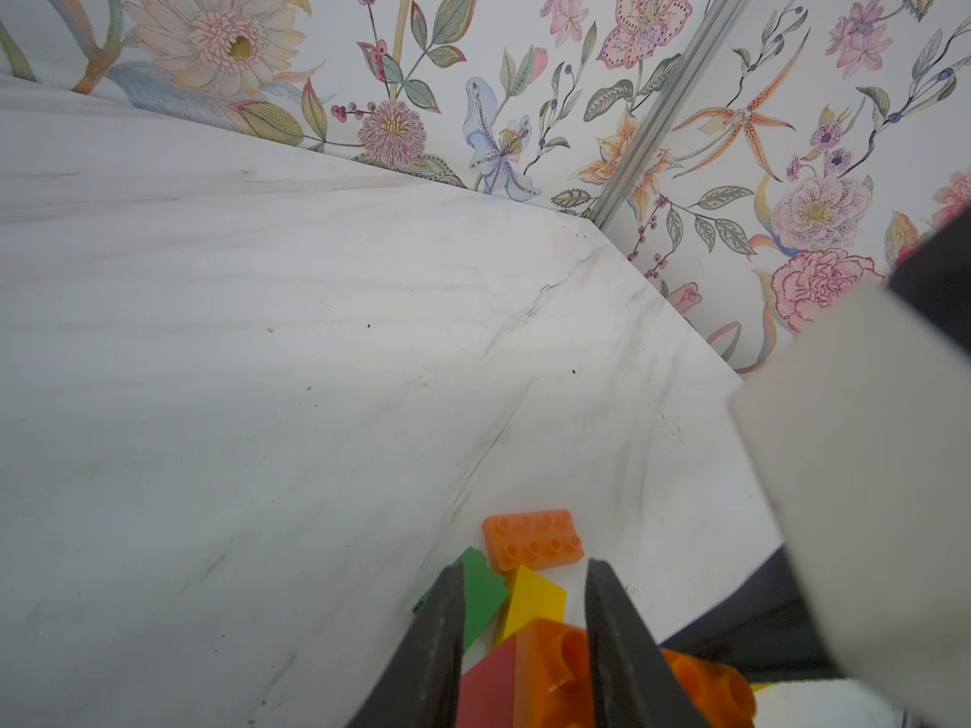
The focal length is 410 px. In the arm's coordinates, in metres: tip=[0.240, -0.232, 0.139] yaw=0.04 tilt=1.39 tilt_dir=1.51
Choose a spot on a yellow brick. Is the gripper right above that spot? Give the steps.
Yellow brick: at (538, 598)
Going straight down, the gripper lands at: (527, 588)
Offset right in the image ~ 0.069 m
Offset up in the image ~ 0.055 m, ignoring height (the point only appears below the landing spot because of the viewpoint)
Image right, in the arm's axes = (cos(yaw), sin(yaw)) = (cos(0.04), sin(0.04)) = (0.999, 0.040)
Image up, in the arm's axes = (-sin(yaw), cos(yaw)) = (-0.040, 0.999)
Move = offset right * image right + offset up * image up = 0.069 * (0.999, 0.040) + 0.055 * (-0.040, 0.999) = (0.067, 0.058) m
Target = tip + move = (0.240, -0.232) + (0.067, 0.058) = (0.307, -0.174) m
Length of the move = sqrt(0.067**2 + 0.058**2) = 0.089 m
Lined up (within 0.02 m)? 0.089 >= 0.02, so no
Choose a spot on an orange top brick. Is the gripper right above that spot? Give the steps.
Orange top brick: at (533, 539)
Going straight down, the gripper lands at: (527, 588)
Offset right in the image ~ 0.069 m
Offset up in the image ~ 0.088 m
Image right, in the arm's axes = (cos(yaw), sin(yaw)) = (cos(0.04), sin(0.04)) = (0.999, 0.040)
Image up, in the arm's axes = (-sin(yaw), cos(yaw)) = (-0.040, 0.999)
Move = offset right * image right + offset up * image up = 0.069 * (0.999, 0.040) + 0.088 * (-0.040, 0.999) = (0.065, 0.091) m
Target = tip + move = (0.240, -0.232) + (0.065, 0.091) = (0.305, -0.141) m
Length of the move = sqrt(0.065**2 + 0.091**2) = 0.112 m
Lined up (within 0.02 m)? 0.112 >= 0.02, so no
